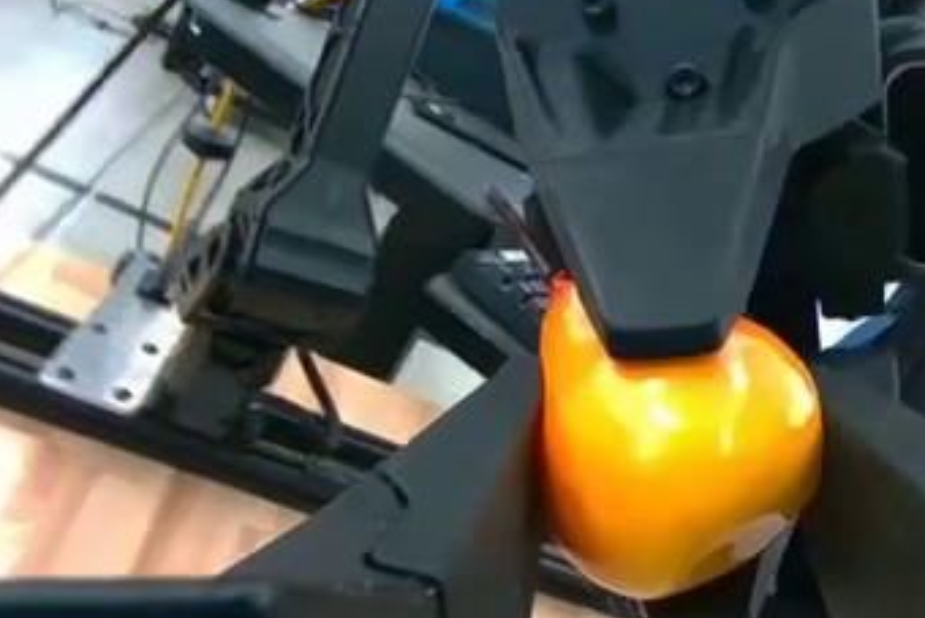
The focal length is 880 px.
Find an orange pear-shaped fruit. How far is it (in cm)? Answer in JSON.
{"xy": [681, 439], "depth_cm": 8.2}
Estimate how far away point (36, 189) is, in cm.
230.4
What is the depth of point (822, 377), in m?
0.10
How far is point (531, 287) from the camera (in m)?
0.74
